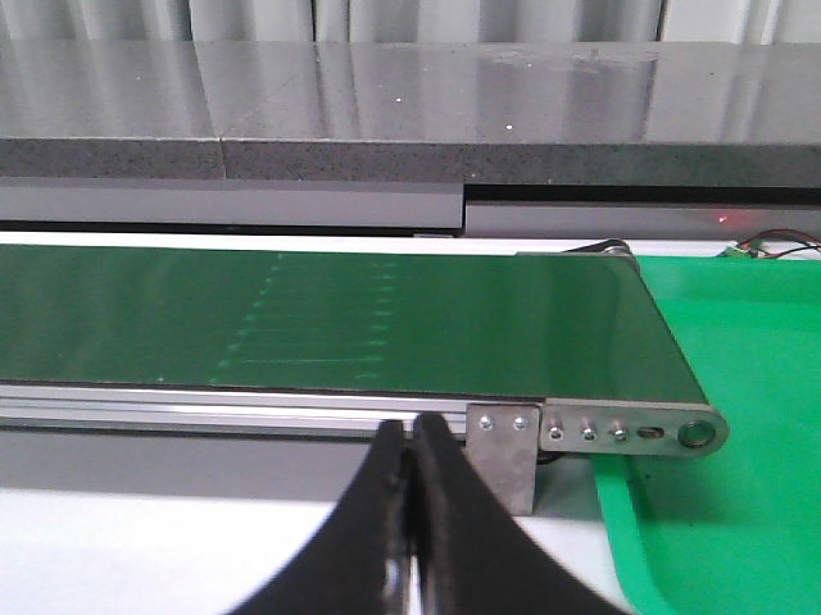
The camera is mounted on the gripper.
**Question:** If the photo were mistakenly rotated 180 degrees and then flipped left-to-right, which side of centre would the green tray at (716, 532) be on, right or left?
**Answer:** right

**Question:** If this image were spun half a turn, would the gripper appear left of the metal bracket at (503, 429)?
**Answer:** no

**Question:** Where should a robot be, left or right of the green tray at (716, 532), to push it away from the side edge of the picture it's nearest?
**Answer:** right

